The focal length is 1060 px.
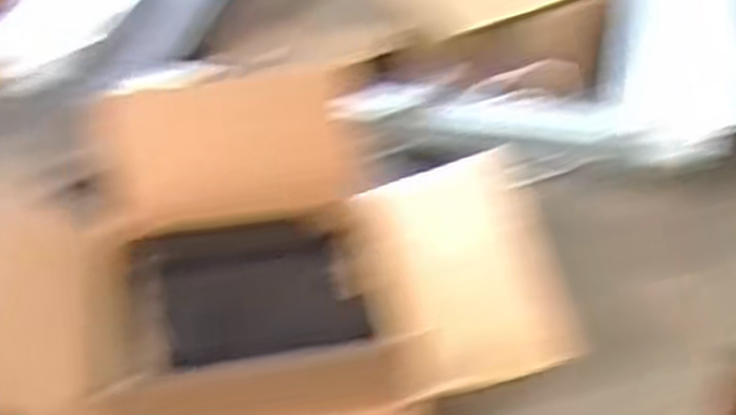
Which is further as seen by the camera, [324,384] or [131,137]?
[131,137]

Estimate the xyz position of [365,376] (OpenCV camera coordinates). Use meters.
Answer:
(-0.002, 0.145, 0.908)

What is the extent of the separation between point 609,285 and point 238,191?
441mm

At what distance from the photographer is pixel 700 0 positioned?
49.78 inches

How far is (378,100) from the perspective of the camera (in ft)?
4.116

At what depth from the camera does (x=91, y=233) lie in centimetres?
112.1

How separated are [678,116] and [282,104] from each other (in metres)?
0.441

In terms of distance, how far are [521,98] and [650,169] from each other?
0.660ft

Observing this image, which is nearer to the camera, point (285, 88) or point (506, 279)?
point (506, 279)

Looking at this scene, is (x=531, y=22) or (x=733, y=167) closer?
(x=733, y=167)

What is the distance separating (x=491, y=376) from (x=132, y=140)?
1.615 feet

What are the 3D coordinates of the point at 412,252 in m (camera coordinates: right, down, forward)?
(0.044, 0.045, 1.037)

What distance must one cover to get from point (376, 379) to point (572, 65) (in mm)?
563

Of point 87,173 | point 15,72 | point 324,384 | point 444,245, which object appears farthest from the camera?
point 15,72

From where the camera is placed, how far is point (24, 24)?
1.326 meters

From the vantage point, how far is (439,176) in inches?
42.50

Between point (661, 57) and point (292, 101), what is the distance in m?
0.420

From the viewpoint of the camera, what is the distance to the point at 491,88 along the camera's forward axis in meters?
1.333

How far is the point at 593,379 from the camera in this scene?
121.8 cm

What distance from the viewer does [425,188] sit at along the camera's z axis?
1074mm

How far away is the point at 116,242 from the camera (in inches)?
44.07

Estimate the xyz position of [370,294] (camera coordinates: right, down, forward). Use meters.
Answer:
(0.002, 0.085, 1.038)

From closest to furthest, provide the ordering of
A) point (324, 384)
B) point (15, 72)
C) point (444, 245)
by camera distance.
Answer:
point (324, 384), point (444, 245), point (15, 72)
